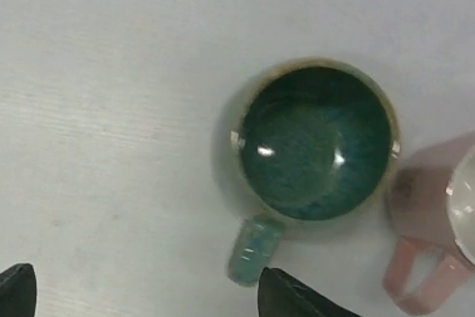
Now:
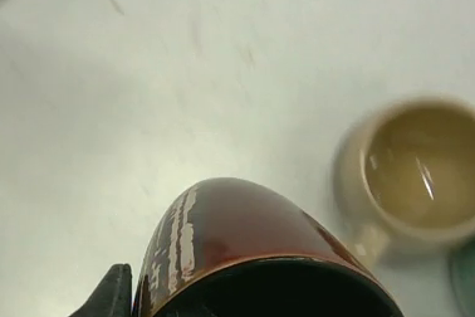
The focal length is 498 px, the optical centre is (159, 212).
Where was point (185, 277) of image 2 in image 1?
moved
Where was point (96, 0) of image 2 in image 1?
out of view
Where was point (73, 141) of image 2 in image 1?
out of view
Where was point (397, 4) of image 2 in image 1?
out of view
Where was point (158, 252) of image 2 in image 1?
moved
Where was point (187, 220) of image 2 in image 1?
moved
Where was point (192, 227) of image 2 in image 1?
moved
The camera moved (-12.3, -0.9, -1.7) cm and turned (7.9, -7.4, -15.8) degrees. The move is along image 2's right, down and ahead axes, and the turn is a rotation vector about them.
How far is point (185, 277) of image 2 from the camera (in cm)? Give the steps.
Match in image 1: it moved, so can't triangulate
Estimated depth ~ 10.9 cm
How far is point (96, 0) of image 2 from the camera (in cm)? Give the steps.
Match in image 1: out of view, so can't triangulate
Estimated depth ~ 43.8 cm
